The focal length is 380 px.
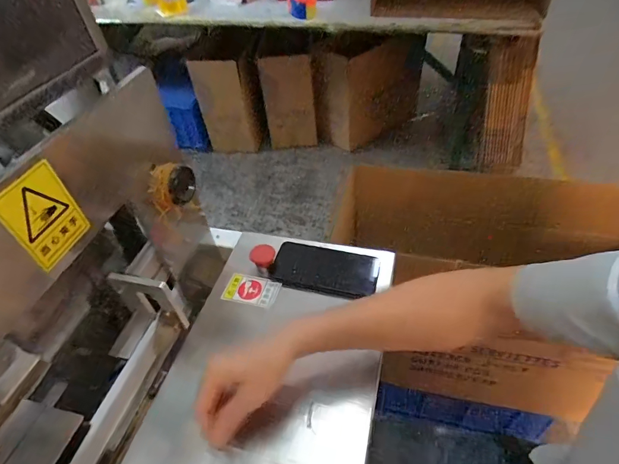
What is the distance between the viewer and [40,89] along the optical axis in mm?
423

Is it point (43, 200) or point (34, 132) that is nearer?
point (43, 200)

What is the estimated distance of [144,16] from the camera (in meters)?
1.952

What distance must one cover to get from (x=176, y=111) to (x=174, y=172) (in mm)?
1836

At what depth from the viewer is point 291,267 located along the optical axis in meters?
0.591

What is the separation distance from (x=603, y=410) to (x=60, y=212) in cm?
50.3

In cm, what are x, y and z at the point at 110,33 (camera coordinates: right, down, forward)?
(-97.3, -97.0, 185.8)

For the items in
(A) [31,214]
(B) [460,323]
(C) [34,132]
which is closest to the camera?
(A) [31,214]

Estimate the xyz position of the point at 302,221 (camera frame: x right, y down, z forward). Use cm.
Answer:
(-3.4, -5.0, 174.2)

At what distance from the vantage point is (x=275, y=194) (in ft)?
6.236

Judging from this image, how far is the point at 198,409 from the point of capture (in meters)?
0.382

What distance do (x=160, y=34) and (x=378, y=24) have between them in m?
1.043

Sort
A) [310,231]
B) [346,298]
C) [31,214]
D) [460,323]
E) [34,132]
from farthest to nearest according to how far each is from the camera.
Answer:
[310,231], [346,298], [34,132], [460,323], [31,214]

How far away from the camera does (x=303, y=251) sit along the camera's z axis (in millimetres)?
609

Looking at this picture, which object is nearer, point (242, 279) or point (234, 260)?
point (242, 279)

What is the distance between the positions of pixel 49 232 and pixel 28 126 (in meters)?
0.198

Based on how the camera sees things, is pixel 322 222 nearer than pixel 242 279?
No

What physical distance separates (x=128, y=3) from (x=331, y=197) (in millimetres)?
1442

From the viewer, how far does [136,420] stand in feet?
1.599

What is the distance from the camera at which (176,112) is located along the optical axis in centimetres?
209.2

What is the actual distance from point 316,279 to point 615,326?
14.34 inches

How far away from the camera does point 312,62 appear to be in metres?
1.700

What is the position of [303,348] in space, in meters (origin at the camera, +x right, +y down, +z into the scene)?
(-0.007, 0.122, 0.397)
